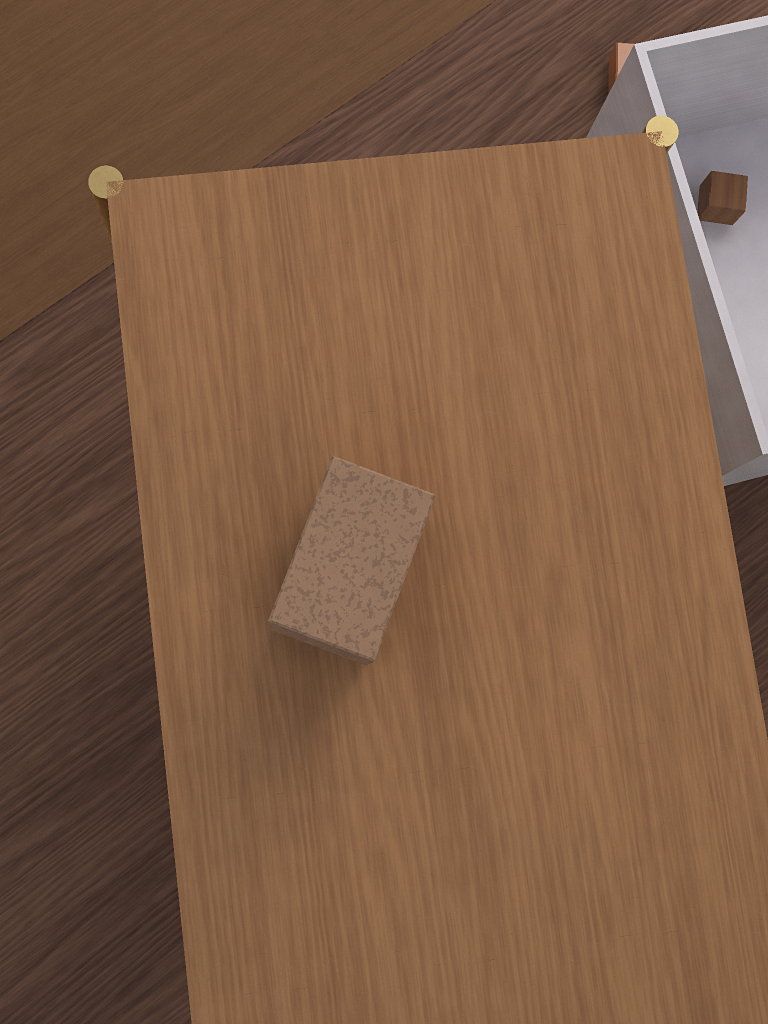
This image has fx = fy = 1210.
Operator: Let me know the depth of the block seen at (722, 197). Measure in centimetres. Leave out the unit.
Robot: 97.5
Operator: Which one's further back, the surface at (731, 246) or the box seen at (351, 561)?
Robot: surface at (731, 246)
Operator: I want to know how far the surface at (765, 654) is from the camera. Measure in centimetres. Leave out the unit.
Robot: 95.4
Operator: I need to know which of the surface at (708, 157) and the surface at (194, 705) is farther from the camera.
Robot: surface at (708, 157)
